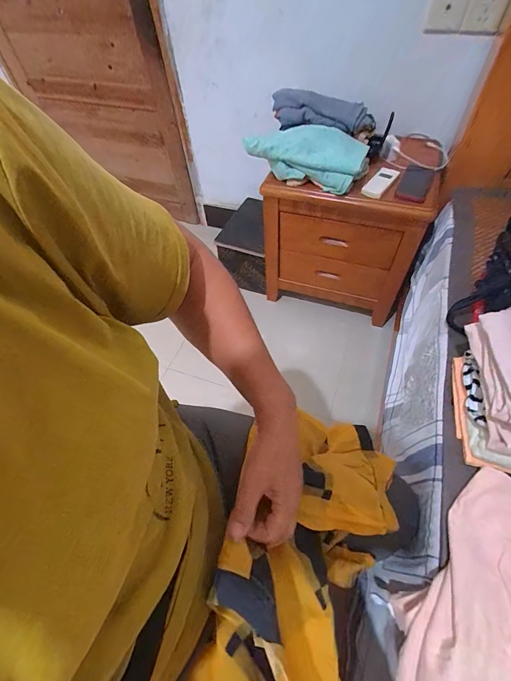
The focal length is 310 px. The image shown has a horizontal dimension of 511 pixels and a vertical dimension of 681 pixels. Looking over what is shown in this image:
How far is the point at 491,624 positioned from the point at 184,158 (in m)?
1.726

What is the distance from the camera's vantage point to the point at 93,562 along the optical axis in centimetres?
16.0

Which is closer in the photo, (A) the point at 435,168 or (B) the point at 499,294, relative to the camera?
(B) the point at 499,294

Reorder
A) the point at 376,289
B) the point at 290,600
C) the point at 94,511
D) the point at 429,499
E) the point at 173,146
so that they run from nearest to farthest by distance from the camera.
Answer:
the point at 94,511 < the point at 290,600 < the point at 429,499 < the point at 376,289 < the point at 173,146

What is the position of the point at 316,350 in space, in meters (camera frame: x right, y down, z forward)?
(0.241, 0.038, 1.248)

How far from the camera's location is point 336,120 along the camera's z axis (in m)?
0.890

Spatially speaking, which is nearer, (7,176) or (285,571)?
(7,176)

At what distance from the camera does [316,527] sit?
389 mm

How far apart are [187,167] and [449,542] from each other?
1648 mm

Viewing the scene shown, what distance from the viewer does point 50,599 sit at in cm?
14.5

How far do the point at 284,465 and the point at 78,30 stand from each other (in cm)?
172.3

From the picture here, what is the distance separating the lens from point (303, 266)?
1131 mm

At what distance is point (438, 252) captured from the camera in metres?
0.802

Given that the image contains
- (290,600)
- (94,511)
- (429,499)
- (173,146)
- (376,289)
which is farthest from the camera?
(173,146)

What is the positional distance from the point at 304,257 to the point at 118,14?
1.070 meters

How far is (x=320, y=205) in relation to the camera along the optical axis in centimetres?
90.5

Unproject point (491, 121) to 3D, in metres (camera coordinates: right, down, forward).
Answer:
(0.595, -0.553, 0.794)

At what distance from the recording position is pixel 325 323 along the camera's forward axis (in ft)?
4.152

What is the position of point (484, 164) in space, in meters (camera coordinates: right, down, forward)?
(0.672, -0.518, 0.923)

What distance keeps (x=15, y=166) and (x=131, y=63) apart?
1511 millimetres

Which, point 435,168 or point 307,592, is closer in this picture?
point 307,592

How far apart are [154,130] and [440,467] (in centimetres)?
164.3

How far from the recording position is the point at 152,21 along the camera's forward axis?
3.543 ft
